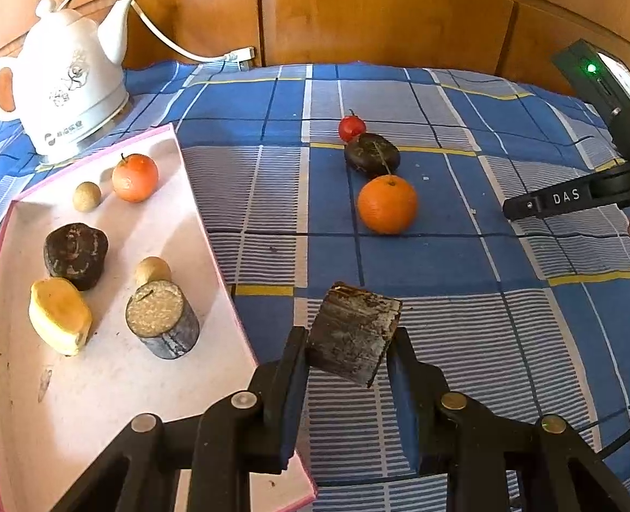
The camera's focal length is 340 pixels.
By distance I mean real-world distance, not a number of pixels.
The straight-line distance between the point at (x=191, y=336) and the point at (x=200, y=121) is 245 mm.
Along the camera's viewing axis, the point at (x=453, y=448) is 62 mm out.
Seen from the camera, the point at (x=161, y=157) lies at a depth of 273 mm.
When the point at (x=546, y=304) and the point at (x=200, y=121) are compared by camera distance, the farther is the point at (x=200, y=121).
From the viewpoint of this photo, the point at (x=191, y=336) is 167 mm away.
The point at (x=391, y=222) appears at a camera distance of 213 mm.
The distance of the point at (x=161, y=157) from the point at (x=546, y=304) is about 334 mm.
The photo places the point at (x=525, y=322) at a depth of 181 mm.
